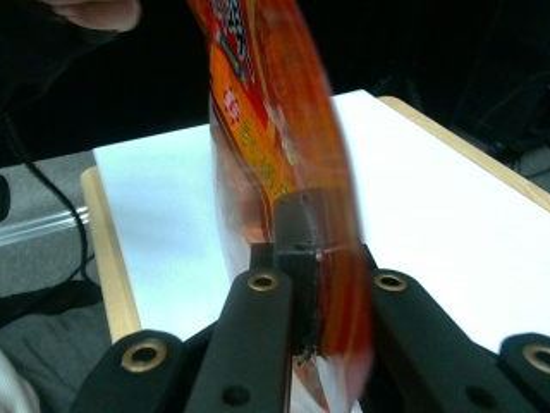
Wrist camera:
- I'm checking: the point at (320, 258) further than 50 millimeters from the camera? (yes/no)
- yes
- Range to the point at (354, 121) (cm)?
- 64.0 centimeters
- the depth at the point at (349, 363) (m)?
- 0.075 meters
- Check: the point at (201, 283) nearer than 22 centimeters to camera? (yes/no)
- no
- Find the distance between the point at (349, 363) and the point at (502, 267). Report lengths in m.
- 0.410 meters
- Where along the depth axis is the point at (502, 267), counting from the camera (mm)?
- 411 millimeters
